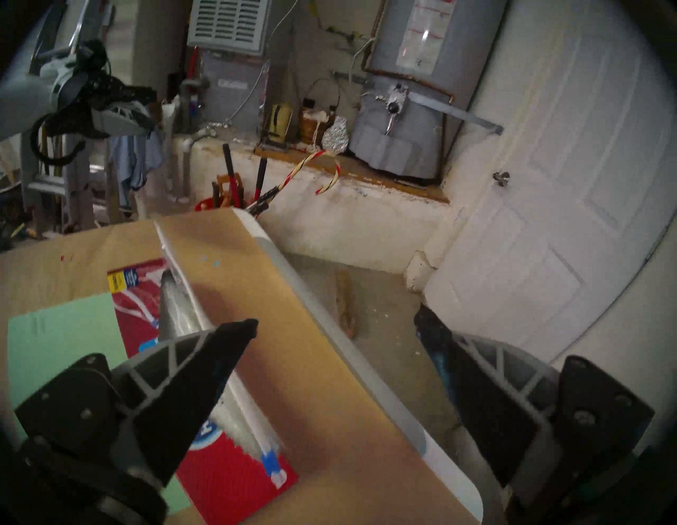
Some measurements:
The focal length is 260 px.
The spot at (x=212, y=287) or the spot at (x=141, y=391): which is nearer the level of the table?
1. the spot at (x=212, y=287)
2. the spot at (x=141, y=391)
1.
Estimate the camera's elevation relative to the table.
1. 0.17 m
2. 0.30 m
2.
